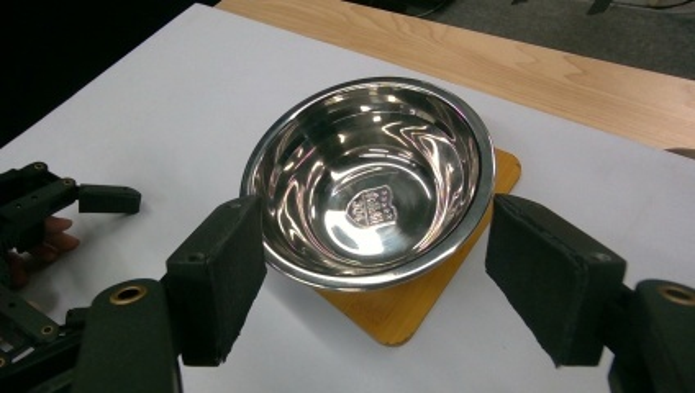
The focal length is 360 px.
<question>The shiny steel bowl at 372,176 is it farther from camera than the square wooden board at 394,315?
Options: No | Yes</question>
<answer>Yes</answer>
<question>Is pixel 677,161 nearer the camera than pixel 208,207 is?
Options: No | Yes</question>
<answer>Yes</answer>
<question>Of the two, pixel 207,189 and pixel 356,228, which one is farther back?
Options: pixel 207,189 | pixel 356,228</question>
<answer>pixel 207,189</answer>
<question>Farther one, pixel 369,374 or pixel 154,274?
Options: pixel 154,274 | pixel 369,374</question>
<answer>pixel 154,274</answer>
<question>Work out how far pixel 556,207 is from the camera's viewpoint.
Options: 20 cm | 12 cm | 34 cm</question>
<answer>20 cm</answer>
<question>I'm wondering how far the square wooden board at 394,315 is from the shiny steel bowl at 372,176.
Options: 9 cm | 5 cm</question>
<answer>9 cm</answer>
